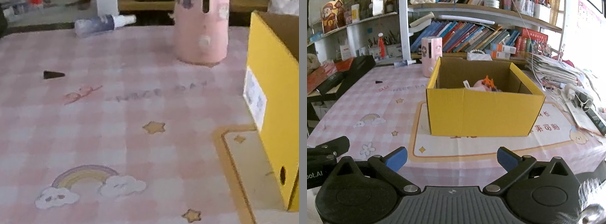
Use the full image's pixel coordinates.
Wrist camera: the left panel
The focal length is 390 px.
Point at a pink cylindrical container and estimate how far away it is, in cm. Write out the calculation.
Location: (202, 9)
Edges: (173, 8), (229, 10)
Span in pixels = sqrt((229 - 173)**2 + (10 - 8)**2) = 56 px
Real span ~ 8.3 cm
Distance = focal length * real span / span in pixels = 390 * 8.3 / 56 = 57.8 cm
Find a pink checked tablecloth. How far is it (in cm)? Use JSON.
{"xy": [76, 131], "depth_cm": 44.1}
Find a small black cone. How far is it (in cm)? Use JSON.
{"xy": [53, 75], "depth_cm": 56.4}
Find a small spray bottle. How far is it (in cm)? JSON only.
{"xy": [105, 23], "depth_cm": 70.0}
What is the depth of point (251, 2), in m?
0.758
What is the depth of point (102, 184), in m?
0.366
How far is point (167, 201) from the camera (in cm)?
34.5
